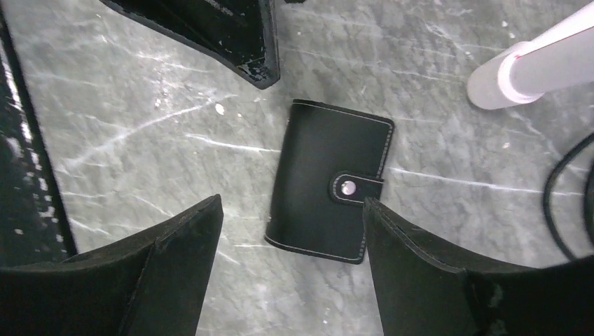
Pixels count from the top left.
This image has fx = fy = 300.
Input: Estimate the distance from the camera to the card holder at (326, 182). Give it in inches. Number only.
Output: 8.2
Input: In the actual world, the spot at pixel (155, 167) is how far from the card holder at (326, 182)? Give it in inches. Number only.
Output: 5.1
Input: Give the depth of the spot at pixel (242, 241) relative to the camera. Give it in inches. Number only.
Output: 9.4
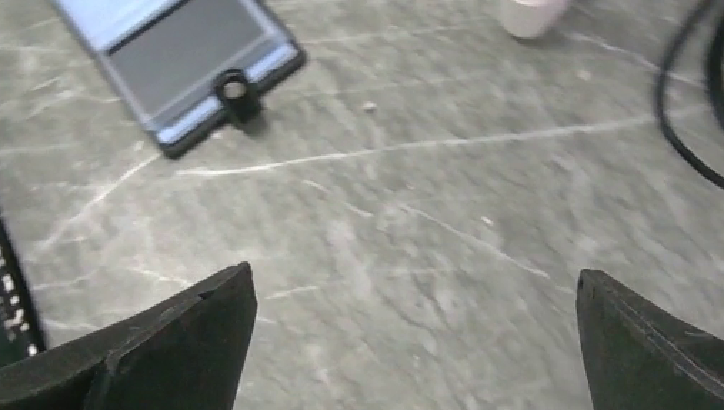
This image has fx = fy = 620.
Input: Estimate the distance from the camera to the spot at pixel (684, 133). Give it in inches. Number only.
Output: 13.6
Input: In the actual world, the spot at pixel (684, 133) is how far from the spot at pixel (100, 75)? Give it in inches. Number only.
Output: 14.1
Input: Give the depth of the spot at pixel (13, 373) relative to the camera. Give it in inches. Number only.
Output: 3.6
